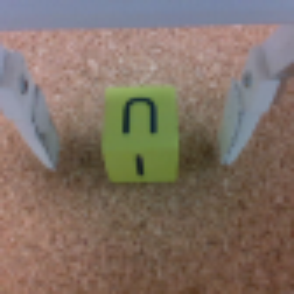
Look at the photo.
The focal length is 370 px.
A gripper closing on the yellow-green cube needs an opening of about 33 mm.
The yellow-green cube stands 34 mm high.
